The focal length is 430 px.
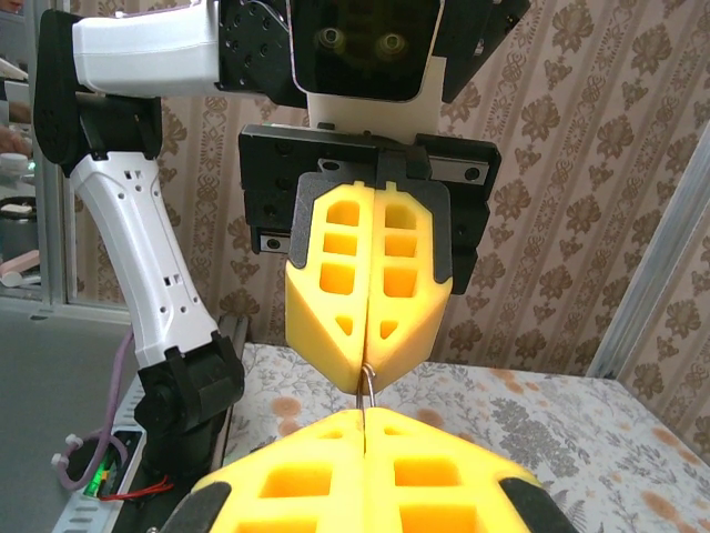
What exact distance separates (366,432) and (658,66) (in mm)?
842

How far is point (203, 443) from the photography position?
1.377 ft

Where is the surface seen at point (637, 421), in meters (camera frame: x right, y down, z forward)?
(0.466, 0.259, 0.716)

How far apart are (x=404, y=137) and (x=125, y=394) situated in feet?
1.697

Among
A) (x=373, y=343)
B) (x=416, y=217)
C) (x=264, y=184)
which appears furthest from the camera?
(x=264, y=184)

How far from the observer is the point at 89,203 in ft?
1.269

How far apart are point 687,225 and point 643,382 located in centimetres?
30.3

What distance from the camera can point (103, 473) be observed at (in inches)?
16.76

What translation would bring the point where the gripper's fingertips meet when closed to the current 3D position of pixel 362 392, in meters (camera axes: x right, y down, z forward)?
(0.000, -0.001, 0.026)

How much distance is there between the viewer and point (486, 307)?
0.815m

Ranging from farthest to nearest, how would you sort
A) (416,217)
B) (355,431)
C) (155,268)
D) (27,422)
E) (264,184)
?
1. (27,422)
2. (155,268)
3. (264,184)
4. (416,217)
5. (355,431)

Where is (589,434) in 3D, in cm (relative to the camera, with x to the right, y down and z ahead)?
(35.4, 25.7, 65.5)

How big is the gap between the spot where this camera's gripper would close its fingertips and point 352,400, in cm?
54.5

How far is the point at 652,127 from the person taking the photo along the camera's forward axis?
71.8 centimetres

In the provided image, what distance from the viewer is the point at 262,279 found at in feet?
2.401

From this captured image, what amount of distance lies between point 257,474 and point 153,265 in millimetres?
366

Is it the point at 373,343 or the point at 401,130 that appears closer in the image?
the point at 373,343

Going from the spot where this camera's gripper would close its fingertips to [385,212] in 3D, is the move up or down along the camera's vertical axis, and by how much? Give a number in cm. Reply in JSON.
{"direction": "up", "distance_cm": 5.3}

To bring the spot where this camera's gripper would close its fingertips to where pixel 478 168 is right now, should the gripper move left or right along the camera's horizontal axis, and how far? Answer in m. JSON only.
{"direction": "right", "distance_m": 0.046}

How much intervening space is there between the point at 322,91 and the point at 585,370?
0.950 m

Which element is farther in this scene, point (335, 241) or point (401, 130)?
point (401, 130)

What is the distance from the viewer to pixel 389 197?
14.4 centimetres

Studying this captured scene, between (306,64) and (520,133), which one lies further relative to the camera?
(520,133)

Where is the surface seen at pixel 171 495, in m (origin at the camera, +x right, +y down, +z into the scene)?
(-0.179, 0.220, 0.412)

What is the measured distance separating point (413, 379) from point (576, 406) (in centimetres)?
28.3

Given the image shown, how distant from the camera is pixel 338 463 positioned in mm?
69

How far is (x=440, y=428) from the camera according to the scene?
600mm
